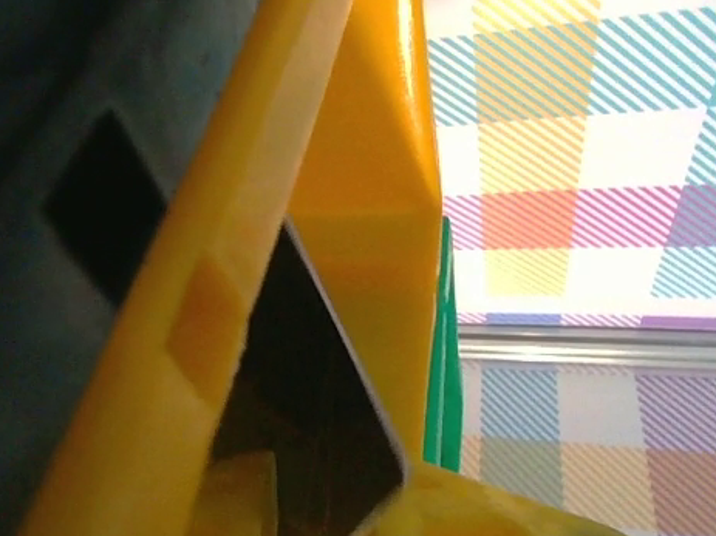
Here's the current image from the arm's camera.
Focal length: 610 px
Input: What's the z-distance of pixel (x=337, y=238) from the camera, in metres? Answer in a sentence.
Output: The depth is 0.164 m.
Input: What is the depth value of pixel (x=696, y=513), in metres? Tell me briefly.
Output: About 0.651 m from the camera.
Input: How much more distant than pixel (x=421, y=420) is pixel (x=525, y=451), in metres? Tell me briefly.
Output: 0.573 m.
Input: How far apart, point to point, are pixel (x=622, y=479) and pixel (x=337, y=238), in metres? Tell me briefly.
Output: Estimated: 0.637 m.
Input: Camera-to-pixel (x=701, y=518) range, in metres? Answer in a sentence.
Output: I'd estimate 0.647 m.
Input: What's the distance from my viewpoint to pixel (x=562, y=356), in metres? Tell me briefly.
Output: About 0.758 m.
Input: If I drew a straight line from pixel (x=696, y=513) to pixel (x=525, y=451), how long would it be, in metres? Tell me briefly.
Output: About 0.173 m apart.
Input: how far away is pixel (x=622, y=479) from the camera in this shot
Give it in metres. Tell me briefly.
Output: Roughly 0.681 m from the viewpoint.
